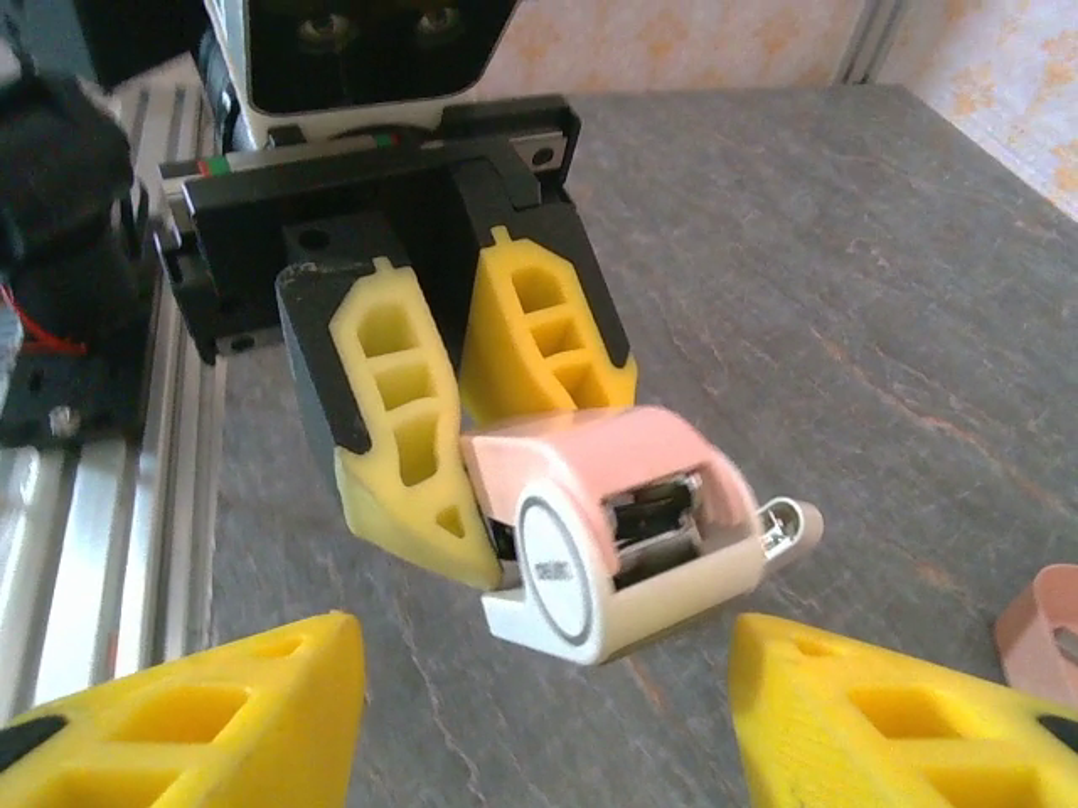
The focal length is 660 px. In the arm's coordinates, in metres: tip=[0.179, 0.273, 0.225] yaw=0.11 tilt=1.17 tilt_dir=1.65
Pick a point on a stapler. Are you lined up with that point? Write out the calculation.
Stapler: pixel (615, 531)
Spot straight below the gripper: (548, 646)
Gap right in the image: about 0.008 m
Gap up in the image: about 0.010 m
Image right, in the arm's axes = (cos(yaw), sin(yaw)) = (cos(0.11), sin(0.11)) = (0.994, 0.110)
Image up, in the arm's axes = (-sin(yaw), cos(yaw)) = (-0.110, 0.994)
Move = gap right * image right + gap up * image up = 0.008 * (0.994, 0.110) + 0.010 * (-0.110, 0.994) = (0.007, 0.011) m
New position = tip + move = (0.179, 0.273) + (0.007, 0.011) = (0.186, 0.284) m
Length of the move = sqrt(0.007^2 + 0.011^2) = 0.013 m
Lined up (within 0.02 m)? 0.013 < 0.02, so yes
